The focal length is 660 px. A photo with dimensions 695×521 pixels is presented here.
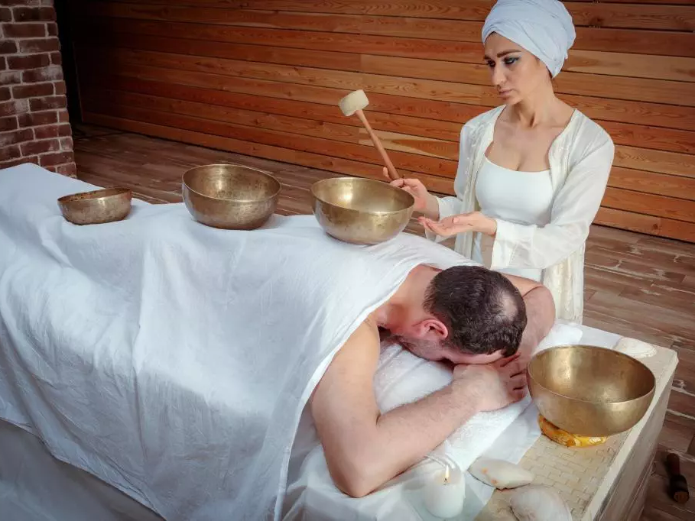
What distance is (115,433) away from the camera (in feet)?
5.29

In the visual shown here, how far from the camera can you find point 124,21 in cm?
618

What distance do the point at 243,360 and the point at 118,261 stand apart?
479 mm

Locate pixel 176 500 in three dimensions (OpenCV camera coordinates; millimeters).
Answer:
(-391, 549, 1517)

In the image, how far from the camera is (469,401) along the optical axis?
1.37 metres

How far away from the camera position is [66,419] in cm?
169

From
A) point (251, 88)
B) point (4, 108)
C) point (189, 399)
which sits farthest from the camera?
point (251, 88)

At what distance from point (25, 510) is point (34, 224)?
2.64 feet

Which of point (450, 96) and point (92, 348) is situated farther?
point (450, 96)

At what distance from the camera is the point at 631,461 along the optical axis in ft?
4.58

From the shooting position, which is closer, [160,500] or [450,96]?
[160,500]

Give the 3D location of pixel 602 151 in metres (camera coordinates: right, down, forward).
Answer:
(0.74, -0.32, 1.91)

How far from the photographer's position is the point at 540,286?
5.92 feet

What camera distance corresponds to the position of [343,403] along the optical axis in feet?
4.13

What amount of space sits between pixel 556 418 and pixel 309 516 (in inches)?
19.9

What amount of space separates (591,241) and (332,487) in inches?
129

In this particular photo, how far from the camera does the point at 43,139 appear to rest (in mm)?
4139

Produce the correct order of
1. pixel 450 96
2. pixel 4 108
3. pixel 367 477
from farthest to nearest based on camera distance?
pixel 450 96 > pixel 4 108 > pixel 367 477

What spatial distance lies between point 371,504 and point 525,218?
1.17 metres

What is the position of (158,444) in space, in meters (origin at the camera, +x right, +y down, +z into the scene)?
(-0.43, 0.43, 1.53)

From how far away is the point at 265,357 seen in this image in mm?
1496

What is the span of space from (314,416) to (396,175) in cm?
92

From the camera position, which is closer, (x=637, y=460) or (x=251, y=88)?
(x=637, y=460)
